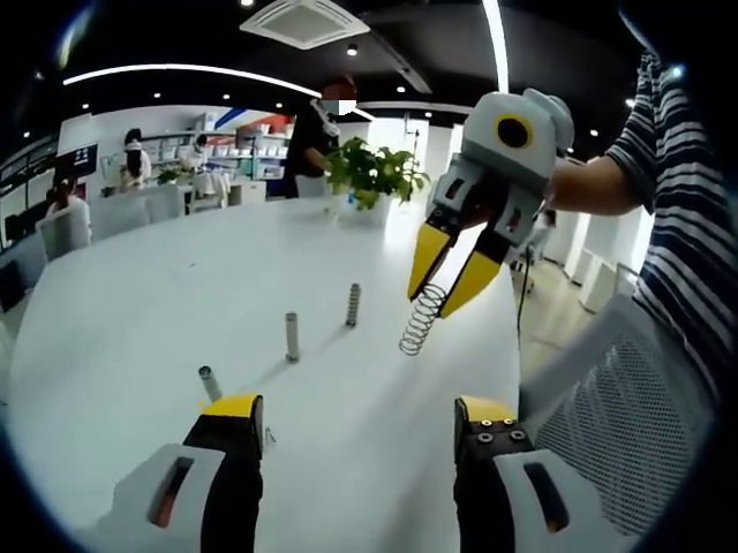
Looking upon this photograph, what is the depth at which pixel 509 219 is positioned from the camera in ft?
0.487

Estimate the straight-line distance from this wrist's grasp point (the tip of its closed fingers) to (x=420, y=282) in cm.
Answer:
7.3

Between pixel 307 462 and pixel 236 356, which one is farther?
pixel 236 356

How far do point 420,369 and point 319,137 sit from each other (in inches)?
56.14

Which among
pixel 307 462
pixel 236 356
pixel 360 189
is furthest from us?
pixel 360 189

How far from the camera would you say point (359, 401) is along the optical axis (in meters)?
0.208

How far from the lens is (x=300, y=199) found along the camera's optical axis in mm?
1336

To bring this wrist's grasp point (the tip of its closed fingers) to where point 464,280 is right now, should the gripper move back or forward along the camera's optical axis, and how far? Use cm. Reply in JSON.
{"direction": "forward", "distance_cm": 2.3}

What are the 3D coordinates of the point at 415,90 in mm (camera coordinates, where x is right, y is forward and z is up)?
(1022, 3723, 3975)

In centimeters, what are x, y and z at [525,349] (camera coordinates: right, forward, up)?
(140.3, 176.3, -56.4)

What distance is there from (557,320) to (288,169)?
10.410 ft

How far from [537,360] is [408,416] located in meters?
2.101

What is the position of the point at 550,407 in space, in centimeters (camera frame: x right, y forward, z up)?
(20.6, 18.8, -13.5)

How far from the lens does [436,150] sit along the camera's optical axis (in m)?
4.466

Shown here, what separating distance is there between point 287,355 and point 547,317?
309.5 centimetres

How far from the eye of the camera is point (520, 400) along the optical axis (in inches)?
8.98

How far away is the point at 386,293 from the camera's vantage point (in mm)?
411

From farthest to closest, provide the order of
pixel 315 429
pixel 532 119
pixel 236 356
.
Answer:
pixel 236 356 → pixel 315 429 → pixel 532 119

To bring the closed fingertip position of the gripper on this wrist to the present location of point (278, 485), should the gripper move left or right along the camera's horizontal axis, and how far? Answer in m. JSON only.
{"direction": "left", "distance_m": 0.065}

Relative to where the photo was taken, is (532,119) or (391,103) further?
(391,103)

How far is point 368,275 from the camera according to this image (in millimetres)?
466

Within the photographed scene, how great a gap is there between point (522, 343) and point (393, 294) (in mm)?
2054

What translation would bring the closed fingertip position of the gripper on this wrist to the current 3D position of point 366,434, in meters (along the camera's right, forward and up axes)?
(-0.003, 0.061, -0.066)

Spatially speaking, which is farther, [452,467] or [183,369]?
[183,369]

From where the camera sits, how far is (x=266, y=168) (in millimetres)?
4027

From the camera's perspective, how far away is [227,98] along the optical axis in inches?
126.11

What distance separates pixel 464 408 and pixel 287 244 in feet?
1.832
